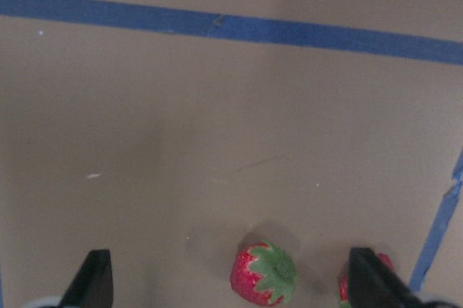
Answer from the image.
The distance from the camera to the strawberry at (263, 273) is 0.18 metres.
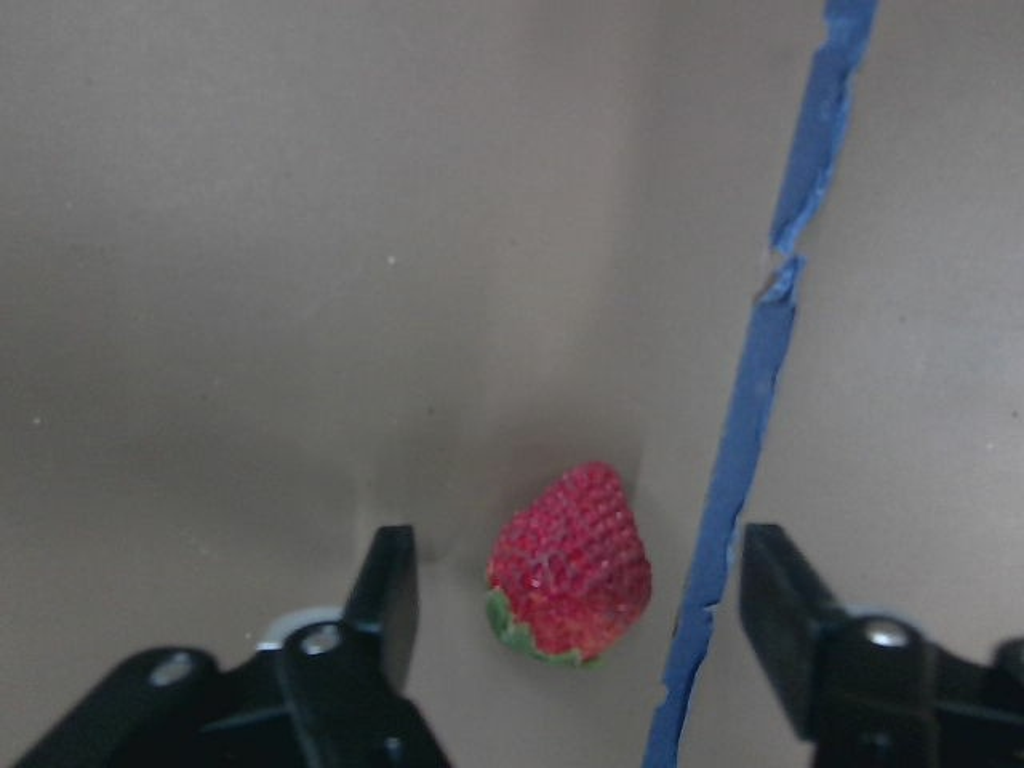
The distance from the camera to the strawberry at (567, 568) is 0.14 metres.
